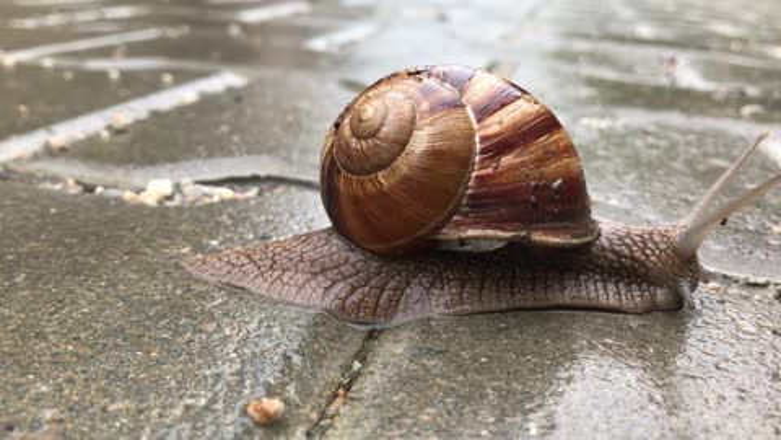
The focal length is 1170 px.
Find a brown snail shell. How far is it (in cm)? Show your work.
Pixel: (451, 167)
Edges: (324, 154), (584, 180)
Apparent size = sqrt((584 - 324)**2 + (180 - 154)**2) = 261 px
True size ~ 3.8 cm
Depth = focal length * true size / apparent size = 1170 * 3.8 / 261 = 17.0 cm
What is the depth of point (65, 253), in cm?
17.6
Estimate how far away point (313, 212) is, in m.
0.196
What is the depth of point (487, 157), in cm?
16.9
